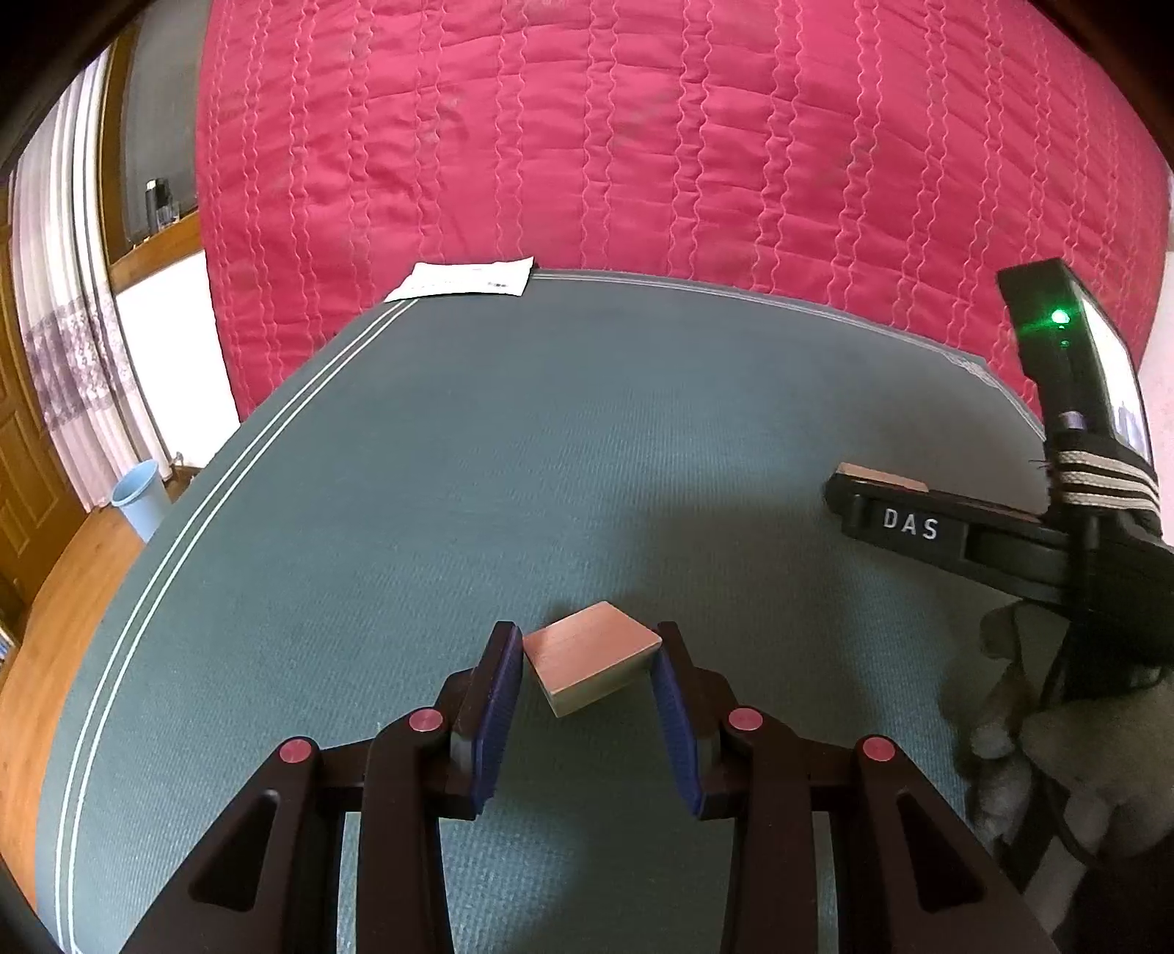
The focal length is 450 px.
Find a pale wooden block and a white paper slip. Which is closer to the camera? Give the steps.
Pale wooden block: at (593, 650), depth ≈ 10.8 cm
White paper slip: at (499, 276), depth ≈ 43.0 cm
Comparison: 10.8 < 43.0
Closer: pale wooden block
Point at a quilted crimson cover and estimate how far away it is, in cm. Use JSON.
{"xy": [323, 180], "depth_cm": 39.2}
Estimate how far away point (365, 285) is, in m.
0.492
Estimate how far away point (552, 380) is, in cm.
27.9
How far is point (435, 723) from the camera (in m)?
0.073
